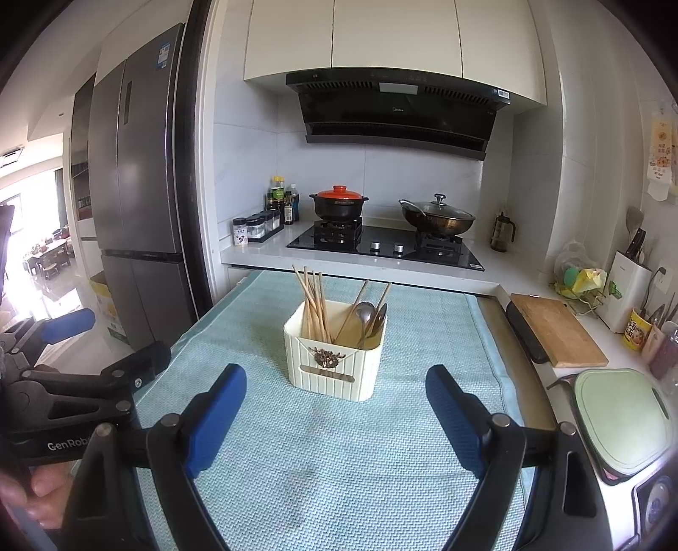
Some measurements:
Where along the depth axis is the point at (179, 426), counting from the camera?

Approx. 73 millimetres.

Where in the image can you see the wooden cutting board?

(555, 331)

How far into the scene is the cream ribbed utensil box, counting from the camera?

Approx. 394 millimetres.

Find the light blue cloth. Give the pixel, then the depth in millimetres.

(322, 458), 326 millimetres

